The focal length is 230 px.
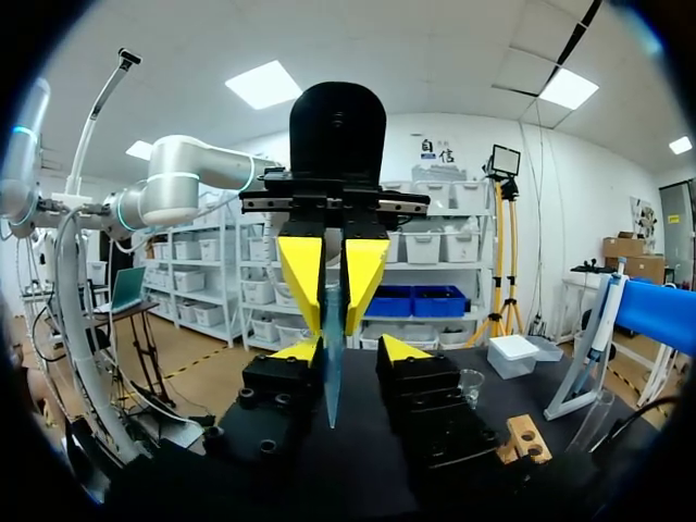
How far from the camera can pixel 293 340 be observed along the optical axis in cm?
196.4

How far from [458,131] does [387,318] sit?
7.011 feet

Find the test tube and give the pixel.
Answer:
(332,380)

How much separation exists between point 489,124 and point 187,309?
4.41 meters

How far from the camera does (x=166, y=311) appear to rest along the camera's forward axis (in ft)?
8.25

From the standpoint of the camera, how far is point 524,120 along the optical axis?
1.86 m

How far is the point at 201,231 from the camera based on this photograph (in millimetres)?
2761

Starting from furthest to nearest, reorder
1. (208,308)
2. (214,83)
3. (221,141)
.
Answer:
(221,141), (208,308), (214,83)

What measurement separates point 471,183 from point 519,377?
63.41 inches

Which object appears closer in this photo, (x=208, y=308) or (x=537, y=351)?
(x=537, y=351)

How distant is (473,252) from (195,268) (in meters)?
3.54

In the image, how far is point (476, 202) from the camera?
1623 mm

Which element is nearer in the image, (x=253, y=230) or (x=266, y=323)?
(x=266, y=323)

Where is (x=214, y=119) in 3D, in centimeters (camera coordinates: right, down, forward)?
(-168.9, -164.9, 207.9)

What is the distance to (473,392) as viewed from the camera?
30.7cm

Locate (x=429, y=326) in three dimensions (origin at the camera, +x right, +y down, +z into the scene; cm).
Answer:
(71.1, 68.1, 198.0)

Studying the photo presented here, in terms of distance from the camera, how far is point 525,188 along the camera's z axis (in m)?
1.96

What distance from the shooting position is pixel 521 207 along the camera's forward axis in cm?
197.8
